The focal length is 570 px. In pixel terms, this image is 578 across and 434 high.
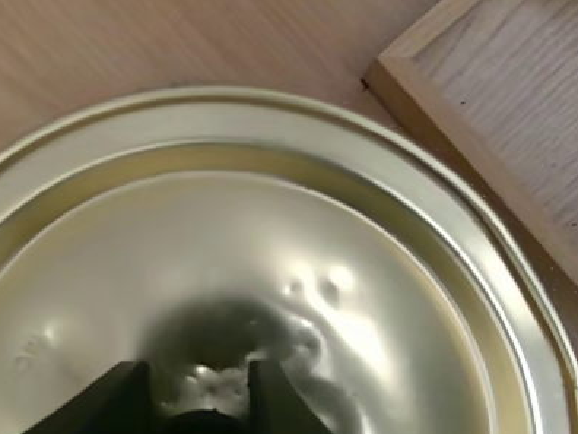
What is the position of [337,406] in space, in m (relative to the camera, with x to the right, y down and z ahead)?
(0.012, 0.047, 0.140)

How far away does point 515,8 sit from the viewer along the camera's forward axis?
0.21 metres

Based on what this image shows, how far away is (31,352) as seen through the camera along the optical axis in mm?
137

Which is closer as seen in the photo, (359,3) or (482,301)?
(482,301)

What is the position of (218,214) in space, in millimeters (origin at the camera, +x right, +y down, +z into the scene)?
(-17, -1, 139)

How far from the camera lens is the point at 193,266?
13.9 cm

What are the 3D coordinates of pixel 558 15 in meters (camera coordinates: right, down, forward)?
(0.095, -0.071, 0.208)

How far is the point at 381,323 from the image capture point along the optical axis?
0.14 meters

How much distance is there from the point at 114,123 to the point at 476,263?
9.2 cm

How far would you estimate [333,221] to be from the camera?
14.0 centimetres

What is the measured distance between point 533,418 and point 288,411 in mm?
66

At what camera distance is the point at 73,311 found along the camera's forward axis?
0.14 meters

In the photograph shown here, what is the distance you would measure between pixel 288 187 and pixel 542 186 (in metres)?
0.11

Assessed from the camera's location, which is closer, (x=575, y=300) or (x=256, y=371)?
(x=256, y=371)

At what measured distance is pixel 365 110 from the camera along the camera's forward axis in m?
0.21

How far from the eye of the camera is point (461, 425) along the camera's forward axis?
0.14 meters

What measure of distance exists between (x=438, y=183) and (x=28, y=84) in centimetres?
15.4

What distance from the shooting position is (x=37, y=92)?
206 mm

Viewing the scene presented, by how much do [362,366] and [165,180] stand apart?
0.07 metres

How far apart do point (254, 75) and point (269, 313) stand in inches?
4.10

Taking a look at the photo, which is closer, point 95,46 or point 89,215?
point 89,215
